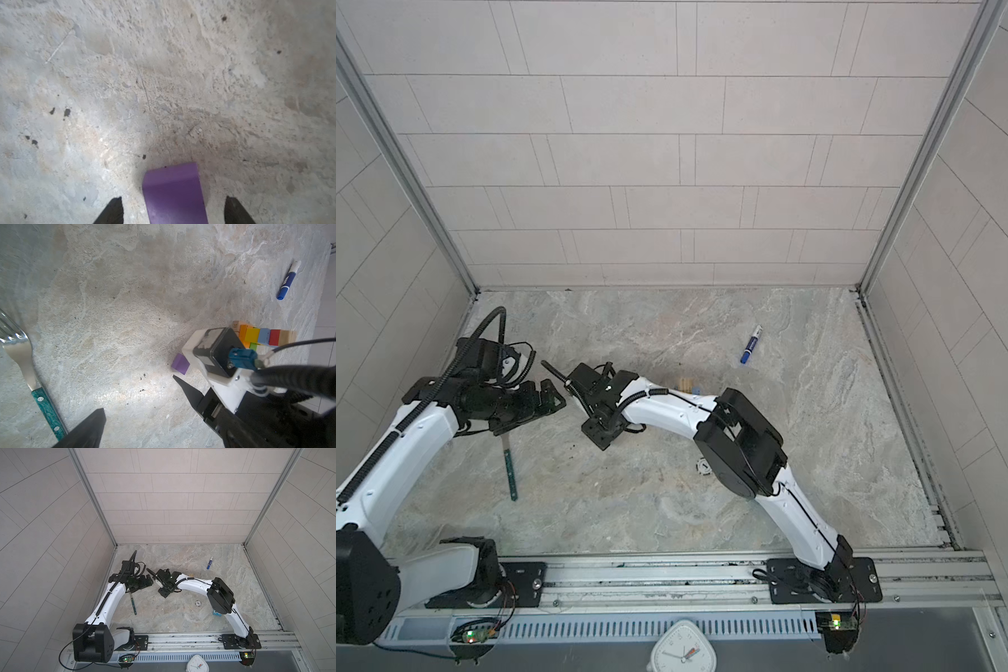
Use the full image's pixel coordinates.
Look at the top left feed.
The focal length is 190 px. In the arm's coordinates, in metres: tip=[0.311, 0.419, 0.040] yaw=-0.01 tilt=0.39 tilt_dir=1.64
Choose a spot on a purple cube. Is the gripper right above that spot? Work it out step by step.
Purple cube: at (175, 200)
Going straight down, the gripper lands at: (170, 203)
Error right in the picture: about 0.003 m
Error up in the picture: about 0.002 m
Picture right, in the arm's axes = (cos(yaw), sin(yaw)) = (cos(-0.01), sin(-0.01)) = (1.000, -0.010)
Picture up, in the arm's axes = (-sin(yaw), cos(yaw)) = (0.010, 1.000)
Move = error right * picture right + error up * picture up = 0.003 * (1.000, -0.010) + 0.002 * (0.010, 1.000) = (0.003, 0.002) m
Goal = tip + move = (0.311, 0.419) + (0.003, 0.002) = (0.314, 0.421) m
Distance to move = sqrt(0.003^2 + 0.002^2) = 0.004 m
Lined up (within 0.02 m)? 0.004 < 0.02, so yes
